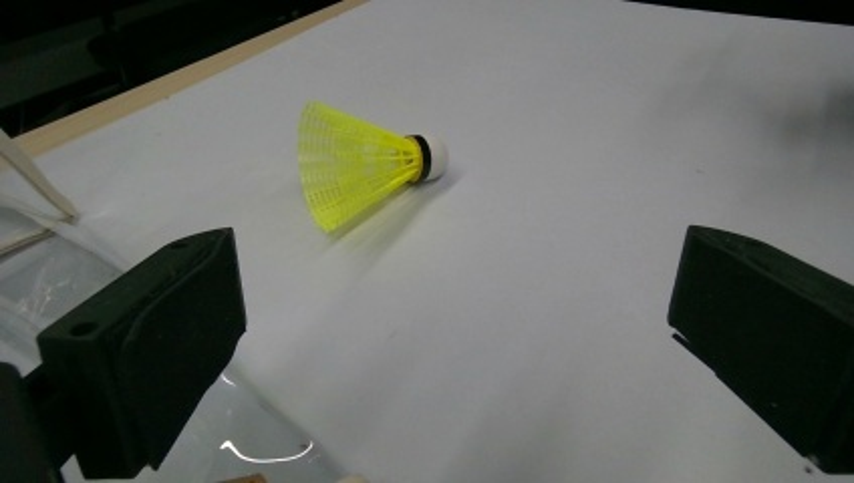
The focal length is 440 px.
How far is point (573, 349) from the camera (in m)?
0.18
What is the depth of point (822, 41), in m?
0.38
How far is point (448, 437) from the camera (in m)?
0.15
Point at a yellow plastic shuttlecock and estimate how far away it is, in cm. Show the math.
Location: (359, 159)
Edges: (350, 221), (377, 128)
Span in pixels = √((377 − 350)² + (221 − 128)²) = 97 px
Physical span ≈ 5.1 cm
Distance from the camera = focal length × physical span ÷ span in pixels = 440 × 5.1 ÷ 97 = 23.1 cm
